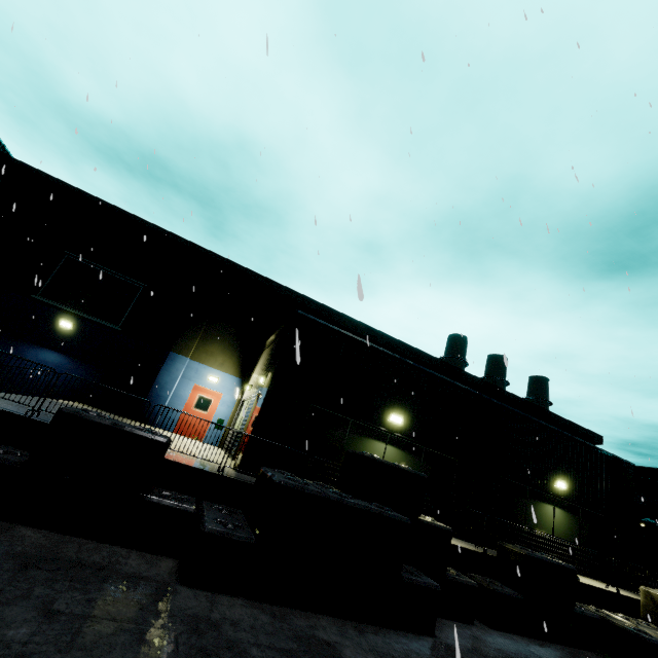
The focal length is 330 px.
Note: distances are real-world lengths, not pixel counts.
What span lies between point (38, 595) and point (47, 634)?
0.75 meters

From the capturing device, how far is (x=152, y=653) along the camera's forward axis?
353 cm

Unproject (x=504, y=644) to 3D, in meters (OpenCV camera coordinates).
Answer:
(3.84, 6.90, 7.20)

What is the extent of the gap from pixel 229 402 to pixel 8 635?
46.2 ft

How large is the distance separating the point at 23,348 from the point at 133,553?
14029mm

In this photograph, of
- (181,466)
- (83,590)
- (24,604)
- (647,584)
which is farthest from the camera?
(647,584)

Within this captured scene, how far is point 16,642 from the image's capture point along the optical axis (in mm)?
3102

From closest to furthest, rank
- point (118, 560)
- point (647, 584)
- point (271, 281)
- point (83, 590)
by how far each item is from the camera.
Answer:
point (83, 590) → point (118, 560) → point (647, 584) → point (271, 281)

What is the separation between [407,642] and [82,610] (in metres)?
5.16

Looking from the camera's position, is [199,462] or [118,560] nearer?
[118,560]

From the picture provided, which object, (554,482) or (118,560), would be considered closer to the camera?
(118,560)

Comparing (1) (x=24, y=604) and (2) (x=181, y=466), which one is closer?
(1) (x=24, y=604)

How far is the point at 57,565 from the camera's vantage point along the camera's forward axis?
453 cm

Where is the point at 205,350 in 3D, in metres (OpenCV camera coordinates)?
(-6.48, 1.10, 17.20)

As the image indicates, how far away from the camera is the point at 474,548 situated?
977 centimetres

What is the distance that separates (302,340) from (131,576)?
22.6 ft

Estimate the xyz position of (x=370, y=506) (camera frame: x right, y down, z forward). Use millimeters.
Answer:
(848, 3611, 6699)

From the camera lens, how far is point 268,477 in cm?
670

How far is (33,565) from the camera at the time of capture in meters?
4.35

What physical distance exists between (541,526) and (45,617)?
49.8 ft

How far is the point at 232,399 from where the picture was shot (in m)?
17.1

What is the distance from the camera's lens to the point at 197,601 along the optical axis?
15.8 feet

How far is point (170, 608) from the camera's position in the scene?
175 inches
